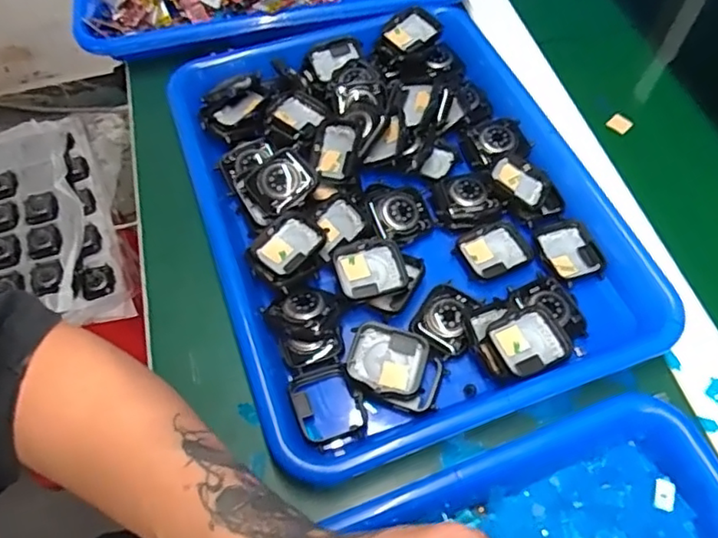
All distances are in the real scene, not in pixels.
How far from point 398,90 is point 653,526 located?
1.058 feet

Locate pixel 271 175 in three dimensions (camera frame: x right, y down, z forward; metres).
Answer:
(-0.057, -0.062, 0.391)

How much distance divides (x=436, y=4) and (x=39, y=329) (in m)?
0.38

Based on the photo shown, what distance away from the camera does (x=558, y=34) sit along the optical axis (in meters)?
0.86

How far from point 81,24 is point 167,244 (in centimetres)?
18.9

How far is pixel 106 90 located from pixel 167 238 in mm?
1158

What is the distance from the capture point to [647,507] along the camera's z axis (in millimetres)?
307

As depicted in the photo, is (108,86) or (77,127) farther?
(108,86)

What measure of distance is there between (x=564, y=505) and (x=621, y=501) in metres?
0.03

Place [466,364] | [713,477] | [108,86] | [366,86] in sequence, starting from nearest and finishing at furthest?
[713,477] < [466,364] < [366,86] < [108,86]

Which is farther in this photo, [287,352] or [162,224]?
[162,224]

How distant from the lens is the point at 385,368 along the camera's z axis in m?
0.34

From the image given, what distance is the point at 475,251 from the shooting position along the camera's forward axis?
0.39 metres

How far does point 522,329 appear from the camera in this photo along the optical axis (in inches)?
13.74

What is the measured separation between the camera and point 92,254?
2.424 feet

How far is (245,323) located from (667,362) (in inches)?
10.02

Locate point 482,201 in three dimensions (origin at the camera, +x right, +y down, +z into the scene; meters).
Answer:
(0.081, -0.045, 0.391)

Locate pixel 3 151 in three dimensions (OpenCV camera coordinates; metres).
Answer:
(-0.482, -0.160, 0.815)

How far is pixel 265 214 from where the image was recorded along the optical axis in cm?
39.4

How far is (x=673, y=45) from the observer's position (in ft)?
2.81

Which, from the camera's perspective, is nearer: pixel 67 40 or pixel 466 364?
pixel 466 364

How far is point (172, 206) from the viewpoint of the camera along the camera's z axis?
45.8cm

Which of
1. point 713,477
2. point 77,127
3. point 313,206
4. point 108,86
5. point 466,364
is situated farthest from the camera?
point 108,86
